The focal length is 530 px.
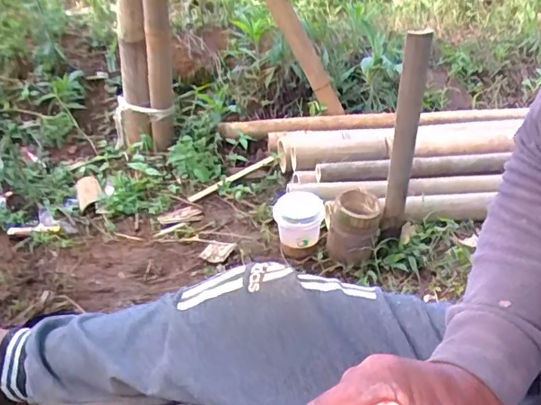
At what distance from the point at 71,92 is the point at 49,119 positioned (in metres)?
0.123

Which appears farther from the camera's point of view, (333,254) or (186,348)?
(333,254)

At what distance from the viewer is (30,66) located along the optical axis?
4.590 feet

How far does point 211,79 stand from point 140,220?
552 millimetres

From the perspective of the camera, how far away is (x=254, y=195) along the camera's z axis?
44.60 inches

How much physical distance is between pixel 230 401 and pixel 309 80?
41.66 inches

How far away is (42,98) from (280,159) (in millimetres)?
647

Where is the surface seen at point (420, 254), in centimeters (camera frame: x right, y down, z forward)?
(27.3, 9.6, 94.5)

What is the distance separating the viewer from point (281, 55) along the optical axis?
5.004ft

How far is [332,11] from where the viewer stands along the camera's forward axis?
6.180 ft

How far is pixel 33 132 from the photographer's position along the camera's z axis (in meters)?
1.315

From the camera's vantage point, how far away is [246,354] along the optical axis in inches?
19.13

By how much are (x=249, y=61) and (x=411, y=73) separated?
80.7cm

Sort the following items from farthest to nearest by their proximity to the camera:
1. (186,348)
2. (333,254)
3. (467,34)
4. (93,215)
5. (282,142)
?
(467,34) > (282,142) > (93,215) > (333,254) > (186,348)

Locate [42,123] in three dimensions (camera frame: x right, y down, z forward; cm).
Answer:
(-54.5, -19.0, 129.5)

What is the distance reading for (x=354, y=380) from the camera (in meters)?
0.278

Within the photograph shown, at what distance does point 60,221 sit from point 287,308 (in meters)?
0.697

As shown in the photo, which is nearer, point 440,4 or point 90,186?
point 90,186

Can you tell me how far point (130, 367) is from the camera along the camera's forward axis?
0.565 metres

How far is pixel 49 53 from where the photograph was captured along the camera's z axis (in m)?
1.442

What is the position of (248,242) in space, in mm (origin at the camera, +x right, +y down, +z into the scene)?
(-42, 75, 992)

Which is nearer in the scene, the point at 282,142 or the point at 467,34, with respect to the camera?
the point at 282,142

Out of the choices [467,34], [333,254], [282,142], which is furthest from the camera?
[467,34]
